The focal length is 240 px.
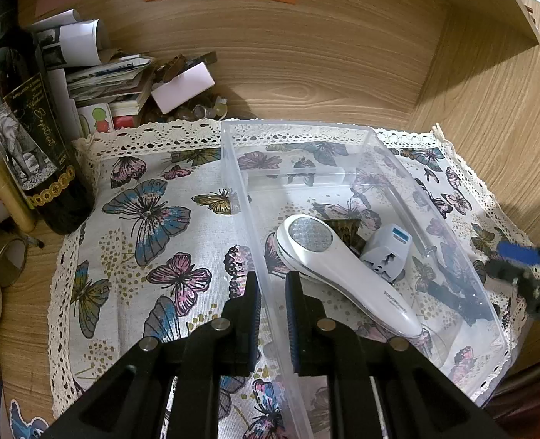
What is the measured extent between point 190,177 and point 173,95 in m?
0.103

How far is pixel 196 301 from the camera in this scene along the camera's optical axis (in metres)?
0.162

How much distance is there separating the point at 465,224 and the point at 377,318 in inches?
9.87

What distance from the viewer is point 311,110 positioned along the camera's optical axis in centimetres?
38.2

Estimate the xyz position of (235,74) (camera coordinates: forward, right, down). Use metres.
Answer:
(0.301, -0.051, -0.213)

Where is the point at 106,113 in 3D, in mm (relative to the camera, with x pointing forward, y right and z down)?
(184, -169, -109)

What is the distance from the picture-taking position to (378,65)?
0.331 m

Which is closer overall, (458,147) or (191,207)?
(191,207)

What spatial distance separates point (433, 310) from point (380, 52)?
0.411m

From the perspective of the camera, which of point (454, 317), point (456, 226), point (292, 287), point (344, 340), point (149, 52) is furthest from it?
point (456, 226)

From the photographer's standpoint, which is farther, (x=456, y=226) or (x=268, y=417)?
(x=456, y=226)

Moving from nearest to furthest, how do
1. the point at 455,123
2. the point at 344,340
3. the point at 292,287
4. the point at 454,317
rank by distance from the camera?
the point at 344,340, the point at 292,287, the point at 454,317, the point at 455,123

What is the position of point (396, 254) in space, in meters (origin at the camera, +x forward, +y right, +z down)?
(0.161, 0.096, 0.027)

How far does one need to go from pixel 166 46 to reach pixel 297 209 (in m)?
0.280

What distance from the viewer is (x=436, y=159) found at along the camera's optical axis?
0.366 metres

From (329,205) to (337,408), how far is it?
0.219 m

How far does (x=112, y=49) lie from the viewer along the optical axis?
0.197 metres

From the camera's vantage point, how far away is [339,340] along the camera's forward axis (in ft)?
0.224

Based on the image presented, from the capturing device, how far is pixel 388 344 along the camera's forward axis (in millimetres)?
64

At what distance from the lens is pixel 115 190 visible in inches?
8.70

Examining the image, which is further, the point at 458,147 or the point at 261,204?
the point at 458,147

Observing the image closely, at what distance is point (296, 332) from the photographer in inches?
3.00

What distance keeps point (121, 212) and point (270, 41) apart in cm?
29.8
